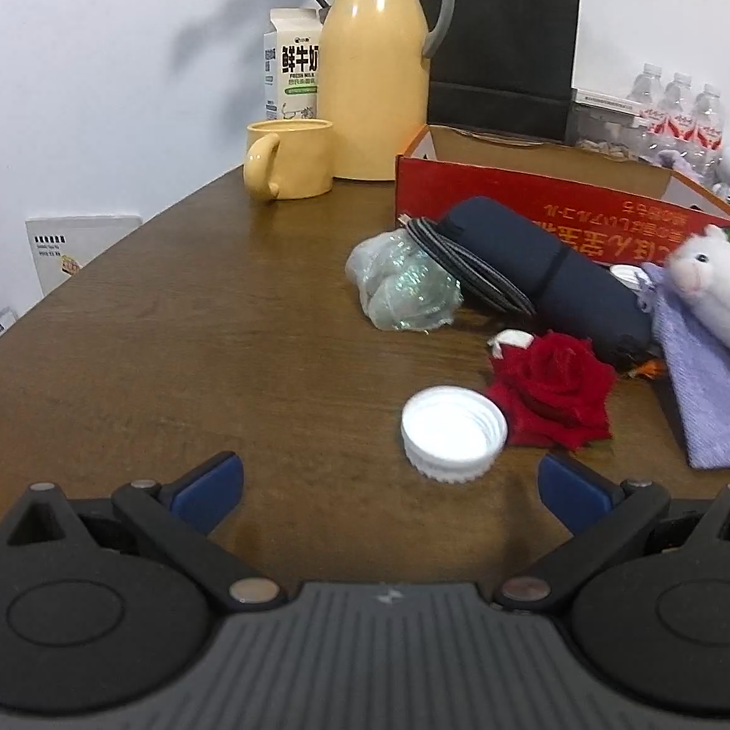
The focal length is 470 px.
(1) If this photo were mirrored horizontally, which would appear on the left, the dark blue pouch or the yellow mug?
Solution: the dark blue pouch
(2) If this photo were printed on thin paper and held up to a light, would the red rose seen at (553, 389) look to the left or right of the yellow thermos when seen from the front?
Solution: right
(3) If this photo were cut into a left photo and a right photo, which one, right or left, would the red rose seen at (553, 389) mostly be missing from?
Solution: left
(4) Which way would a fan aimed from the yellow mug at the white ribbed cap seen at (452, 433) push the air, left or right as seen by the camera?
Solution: right
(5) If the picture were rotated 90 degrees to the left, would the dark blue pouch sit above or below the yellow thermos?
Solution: above
